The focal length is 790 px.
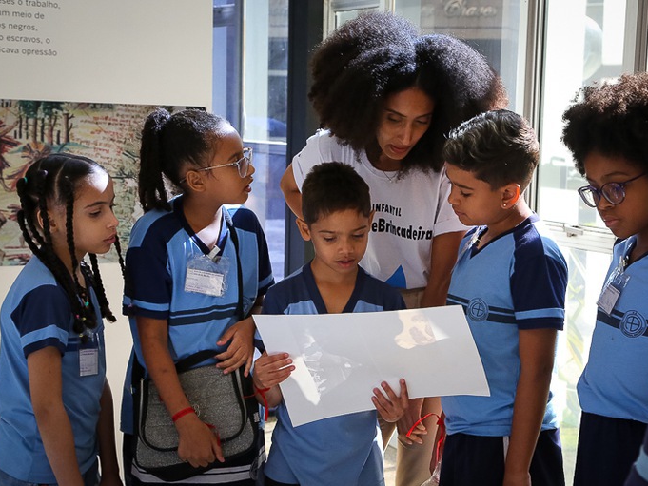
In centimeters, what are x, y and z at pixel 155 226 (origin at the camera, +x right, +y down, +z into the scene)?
(-44, -4, 204)

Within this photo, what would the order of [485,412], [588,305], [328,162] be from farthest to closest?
[588,305] > [328,162] > [485,412]

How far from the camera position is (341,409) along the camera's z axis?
6.05ft

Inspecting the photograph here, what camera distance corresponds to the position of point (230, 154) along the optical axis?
212 cm

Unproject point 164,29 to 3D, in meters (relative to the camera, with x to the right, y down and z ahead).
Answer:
(-0.69, -0.92, 3.39)

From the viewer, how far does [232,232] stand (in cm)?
215

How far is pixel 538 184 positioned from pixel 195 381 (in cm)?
188

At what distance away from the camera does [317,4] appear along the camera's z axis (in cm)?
433

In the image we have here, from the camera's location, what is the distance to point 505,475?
1755 mm

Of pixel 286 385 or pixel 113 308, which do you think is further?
pixel 113 308

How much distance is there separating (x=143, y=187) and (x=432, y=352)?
898 millimetres

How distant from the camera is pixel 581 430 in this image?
1739 millimetres

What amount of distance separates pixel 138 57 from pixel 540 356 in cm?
231

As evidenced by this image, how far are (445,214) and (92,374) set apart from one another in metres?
1.01

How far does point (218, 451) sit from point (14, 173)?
1.77m

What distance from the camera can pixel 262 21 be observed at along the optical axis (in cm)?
495

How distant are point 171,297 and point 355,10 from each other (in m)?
2.62

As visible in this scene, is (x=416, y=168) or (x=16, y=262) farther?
(x=16, y=262)

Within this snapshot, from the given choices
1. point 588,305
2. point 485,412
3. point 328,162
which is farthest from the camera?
point 588,305

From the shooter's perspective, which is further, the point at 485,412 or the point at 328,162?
the point at 328,162

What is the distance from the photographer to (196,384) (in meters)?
2.03

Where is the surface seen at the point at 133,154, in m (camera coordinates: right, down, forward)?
(-0.83, -0.38, 3.43)

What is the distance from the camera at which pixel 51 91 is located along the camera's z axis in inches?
127
